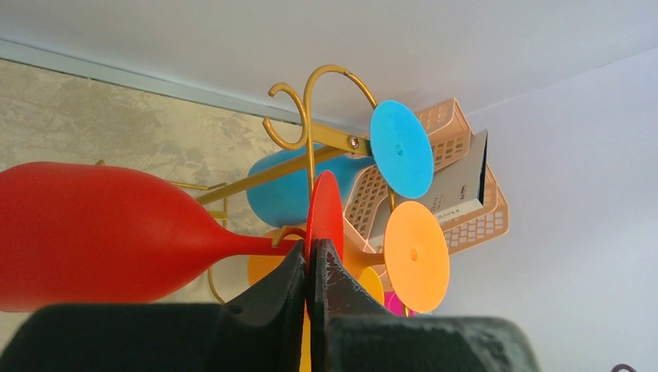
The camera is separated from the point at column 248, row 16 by 39.1 cm.
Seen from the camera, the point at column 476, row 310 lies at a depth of 92.8 cm.
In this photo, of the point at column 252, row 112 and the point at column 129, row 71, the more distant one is the point at column 252, row 112.
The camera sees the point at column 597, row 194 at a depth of 75.5 cm.
